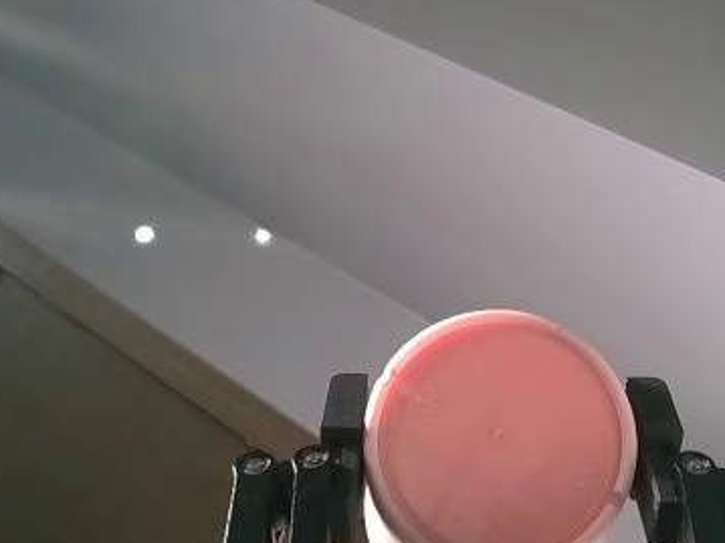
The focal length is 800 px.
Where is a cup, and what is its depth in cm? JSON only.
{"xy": [495, 455], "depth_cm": 15.6}
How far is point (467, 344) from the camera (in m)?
0.170
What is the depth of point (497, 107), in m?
0.755
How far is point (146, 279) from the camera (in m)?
1.324
